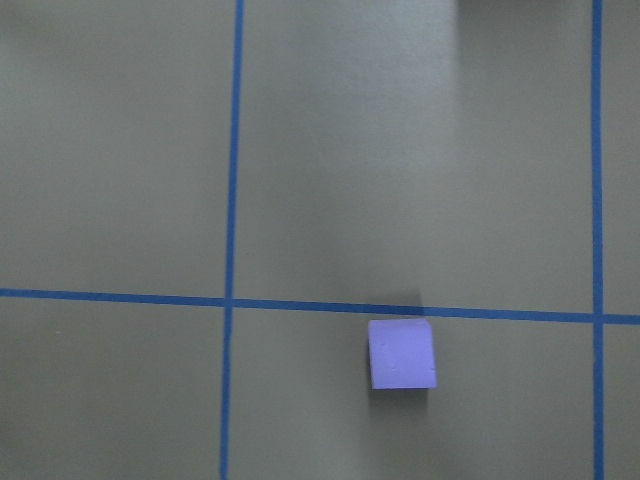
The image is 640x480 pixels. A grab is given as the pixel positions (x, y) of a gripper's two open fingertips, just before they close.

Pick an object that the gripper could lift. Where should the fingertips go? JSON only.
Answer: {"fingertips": [[361, 349], [441, 348]]}

